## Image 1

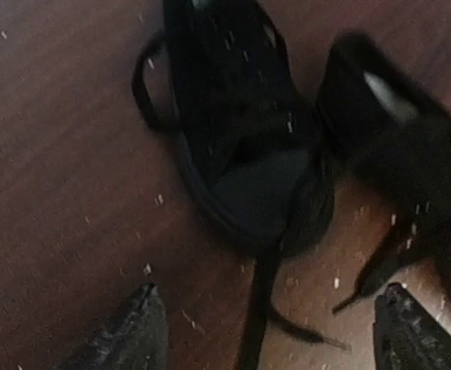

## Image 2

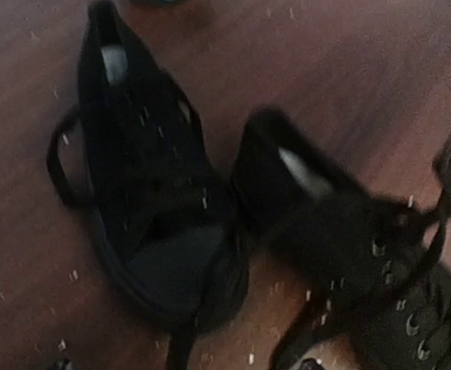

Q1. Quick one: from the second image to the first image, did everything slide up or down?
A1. up

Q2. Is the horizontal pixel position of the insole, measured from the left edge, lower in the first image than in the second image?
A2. no

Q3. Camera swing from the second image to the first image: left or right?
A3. left

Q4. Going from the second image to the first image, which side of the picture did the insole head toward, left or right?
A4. right

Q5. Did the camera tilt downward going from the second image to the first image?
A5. yes

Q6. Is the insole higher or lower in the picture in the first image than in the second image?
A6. higher

